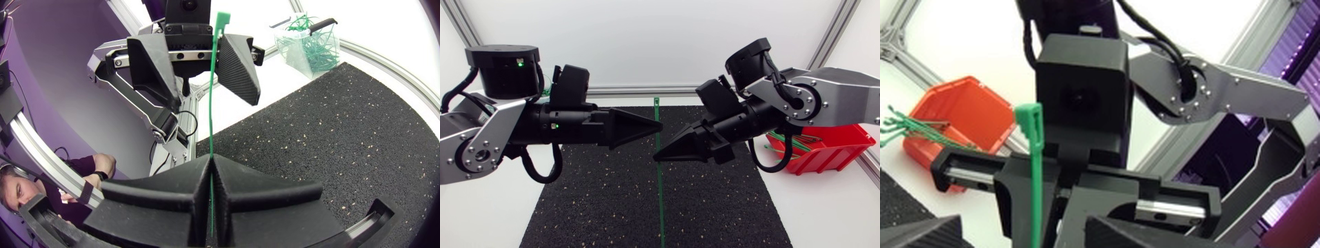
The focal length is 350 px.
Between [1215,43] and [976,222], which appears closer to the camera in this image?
[976,222]

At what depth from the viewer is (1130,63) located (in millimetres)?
229

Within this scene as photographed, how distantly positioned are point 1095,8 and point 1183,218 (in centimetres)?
13.1

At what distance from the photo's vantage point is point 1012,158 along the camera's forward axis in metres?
0.175

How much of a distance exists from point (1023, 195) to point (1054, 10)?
0.356ft

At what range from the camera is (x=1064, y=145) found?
17.4cm

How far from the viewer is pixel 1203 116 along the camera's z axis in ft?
0.951

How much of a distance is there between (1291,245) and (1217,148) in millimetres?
896

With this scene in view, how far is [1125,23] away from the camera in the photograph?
75.8 centimetres

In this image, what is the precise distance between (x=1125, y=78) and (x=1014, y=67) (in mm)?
670

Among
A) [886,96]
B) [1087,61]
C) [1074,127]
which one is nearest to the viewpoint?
[1087,61]

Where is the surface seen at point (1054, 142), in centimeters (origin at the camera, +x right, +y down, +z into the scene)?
(-2.3, 0.9, 17.5)

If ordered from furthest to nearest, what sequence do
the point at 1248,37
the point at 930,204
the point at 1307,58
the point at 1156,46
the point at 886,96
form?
the point at 1307,58 > the point at 1248,37 > the point at 886,96 > the point at 930,204 > the point at 1156,46

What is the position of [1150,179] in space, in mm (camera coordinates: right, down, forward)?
(26, 27, 173)

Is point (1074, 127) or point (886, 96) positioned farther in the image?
point (886, 96)

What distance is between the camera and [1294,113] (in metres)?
0.367

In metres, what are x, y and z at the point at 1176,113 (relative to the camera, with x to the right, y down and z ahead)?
(0.061, -0.008, 0.271)

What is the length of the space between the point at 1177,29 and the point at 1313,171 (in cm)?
47.6

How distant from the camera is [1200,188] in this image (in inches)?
7.14

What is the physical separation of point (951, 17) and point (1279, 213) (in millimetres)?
2815

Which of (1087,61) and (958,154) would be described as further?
(958,154)

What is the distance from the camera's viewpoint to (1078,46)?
0.535ft

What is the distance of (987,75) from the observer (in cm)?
79.1
